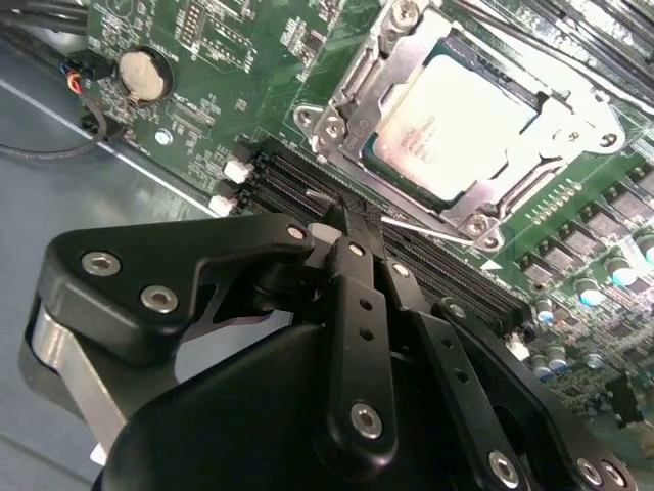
**how much behind the point at (x=62, y=312) is the thin silver locking lever located at (x=435, y=235)
[A] 15.8 centimeters
[B] 10.9 centimeters
[C] 22.8 centimeters**
[B] 10.9 centimeters

**how much behind the point at (x=365, y=356) is the cpu cover located at (x=355, y=90)
[A] 14.1 centimeters
[B] 28.5 centimeters
[C] 7.0 centimeters**
[C] 7.0 centimeters

**how much behind the point at (x=96, y=238) is the coin battery located at (x=141, y=74)
[A] 6.3 centimeters
[B] 4.5 centimeters
[C] 8.9 centimeters
[D] 12.5 centimeters**
[C] 8.9 centimeters

